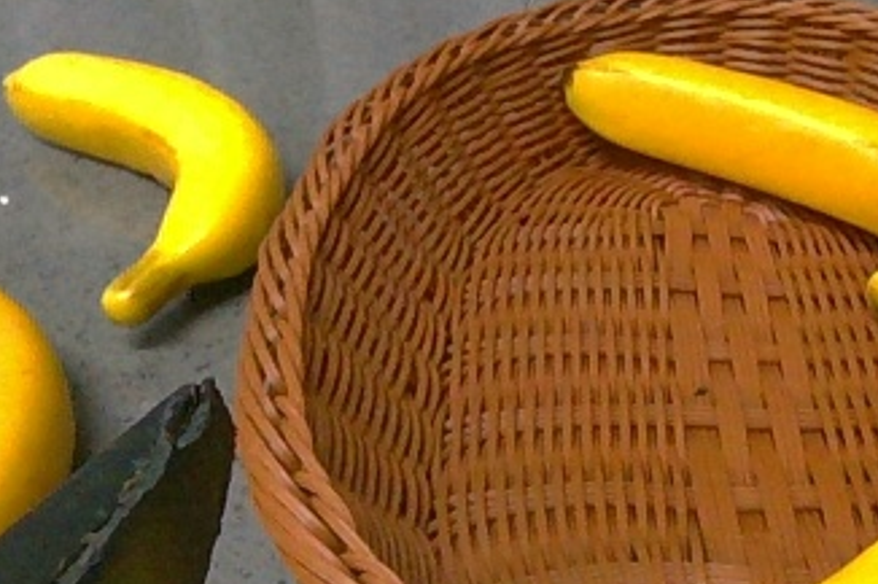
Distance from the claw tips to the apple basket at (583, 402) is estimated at 0.21 m.
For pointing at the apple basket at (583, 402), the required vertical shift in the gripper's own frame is down.
